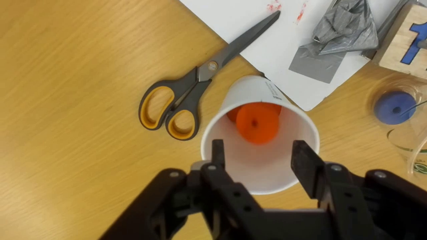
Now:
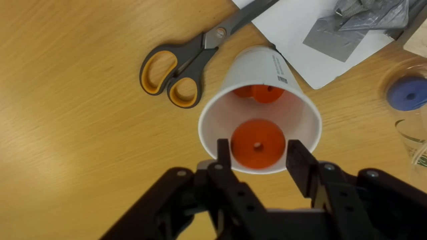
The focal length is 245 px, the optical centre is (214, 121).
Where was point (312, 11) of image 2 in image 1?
[293, 40]
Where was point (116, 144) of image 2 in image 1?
[115, 185]
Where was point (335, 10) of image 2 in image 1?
[313, 37]
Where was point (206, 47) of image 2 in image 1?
[200, 80]
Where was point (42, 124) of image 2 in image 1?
[40, 170]
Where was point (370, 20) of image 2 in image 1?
[345, 44]
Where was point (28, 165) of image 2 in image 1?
[22, 217]
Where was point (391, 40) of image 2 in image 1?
[368, 60]
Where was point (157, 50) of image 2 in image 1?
[155, 87]
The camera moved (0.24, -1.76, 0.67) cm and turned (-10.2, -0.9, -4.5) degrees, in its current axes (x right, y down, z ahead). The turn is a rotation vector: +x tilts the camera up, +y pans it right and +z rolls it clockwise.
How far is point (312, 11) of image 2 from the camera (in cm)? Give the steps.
Same point in image 1: (293, 40)
Lens distortion: small
With the camera's turn undone = (293, 40) rotated by (10.2, 0.9, 4.5) degrees = (312, -5)
Parallax in y = -5 - 11 = -16 px
Pixels from centre = -5 - 121 = -126 px
Depth = (focal length · move down - pixels from centre · move ahead) / parallax = (245 · (-1.76) - (-126) · 0.67) / (-16) = (-431.2 - (-84.42)) / (-16) = -346.78 / (-16) = 21.7 cm
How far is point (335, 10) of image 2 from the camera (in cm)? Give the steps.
Same point in image 1: (313, 37)
Lens distortion: small
With the camera's turn undone = (313, 37) rotated by (10.2, 0.9, 4.5) degrees = (334, -7)
Parallax in y = -7 - 10 = -17 px
Pixels from centre = -7 - 121 = -128 px
Depth = (focal length · move down - pixels from centre · move ahead) / parallax = (245 · (-1.76) - (-128) · 0.67) / (-17) = (-431.2 - (-85.76)) / (-17) = -345.44 / (-17) = 20.3 cm
